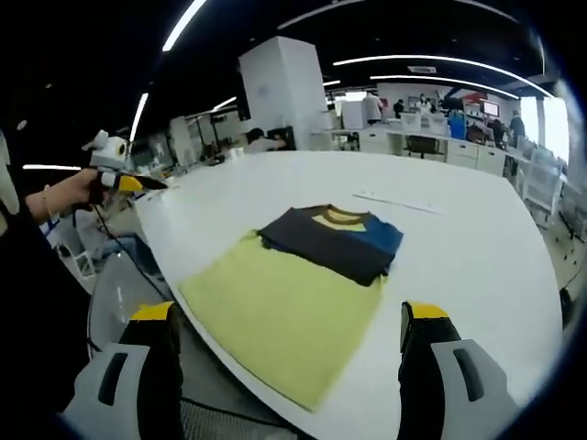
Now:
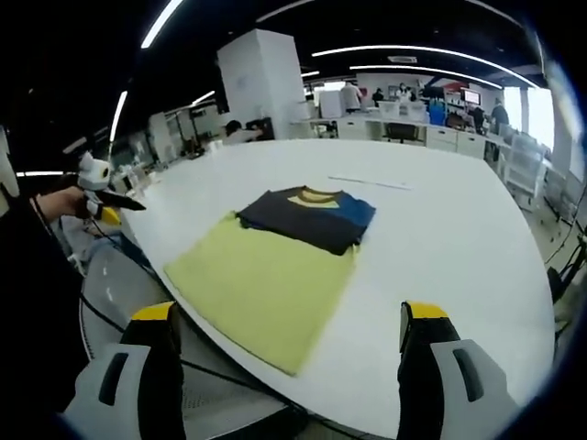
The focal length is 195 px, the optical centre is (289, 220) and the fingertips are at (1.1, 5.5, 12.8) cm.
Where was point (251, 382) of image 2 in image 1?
[267, 416]
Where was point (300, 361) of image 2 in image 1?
[319, 397]
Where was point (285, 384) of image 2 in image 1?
[302, 418]
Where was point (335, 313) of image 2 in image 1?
[358, 349]
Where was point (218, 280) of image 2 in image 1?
[237, 305]
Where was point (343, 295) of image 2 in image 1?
[368, 330]
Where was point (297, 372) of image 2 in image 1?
[315, 408]
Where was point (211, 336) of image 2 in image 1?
[228, 366]
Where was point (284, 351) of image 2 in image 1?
[302, 385]
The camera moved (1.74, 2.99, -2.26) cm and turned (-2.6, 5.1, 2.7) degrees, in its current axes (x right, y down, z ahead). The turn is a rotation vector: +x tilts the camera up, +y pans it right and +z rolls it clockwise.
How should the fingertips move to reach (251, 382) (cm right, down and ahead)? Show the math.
In image 1: (267, 416)
Lens distortion: too large to triangulate
Depth ≈ 17.9 cm
Right of the camera ≈ -4.8 cm
Down from the camera ≈ 20.5 cm
From the fingertips = (right, down, depth) - fingertips = (-4.8, 20.5, 17.9) - (1.1, 5.5, 12.8) = (-5.9, 15.0, 5.1) cm
Would closing now pinch that exact spot? no
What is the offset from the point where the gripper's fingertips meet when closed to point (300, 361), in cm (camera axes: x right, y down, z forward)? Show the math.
In image 1: (319, 397)
Lens distortion: too large to triangulate
Depth ≈ 19.7 cm
Right of the camera ≈ 1.4 cm
Down from the camera ≈ 17.7 cm
From the fingertips = (right, down, depth) - fingertips = (1.4, 17.7, 19.7) - (1.1, 5.5, 12.8) = (0.3, 12.2, 6.9) cm
Would closing now pinch that exact spot? no
